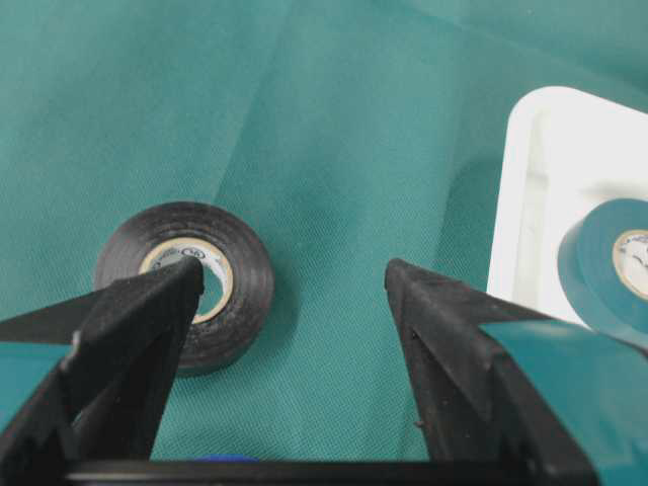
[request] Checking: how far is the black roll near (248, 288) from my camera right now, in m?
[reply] About 0.265 metres.
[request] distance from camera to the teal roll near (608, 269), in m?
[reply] About 0.301 metres.
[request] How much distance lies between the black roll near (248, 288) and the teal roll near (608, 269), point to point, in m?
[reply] About 0.164 metres.
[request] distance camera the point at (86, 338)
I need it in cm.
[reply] About 9.3 centimetres.
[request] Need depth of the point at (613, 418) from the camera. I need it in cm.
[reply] About 7.9 centimetres.
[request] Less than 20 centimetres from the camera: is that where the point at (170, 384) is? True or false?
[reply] True.
